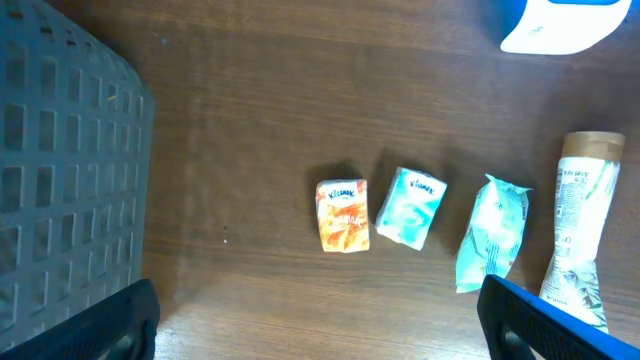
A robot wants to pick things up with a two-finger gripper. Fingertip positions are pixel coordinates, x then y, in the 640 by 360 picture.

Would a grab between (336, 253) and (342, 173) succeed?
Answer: Yes

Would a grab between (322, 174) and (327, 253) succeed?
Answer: Yes

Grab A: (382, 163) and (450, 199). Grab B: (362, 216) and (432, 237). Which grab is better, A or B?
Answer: A

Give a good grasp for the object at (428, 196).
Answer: [[376, 192], [436, 217]]

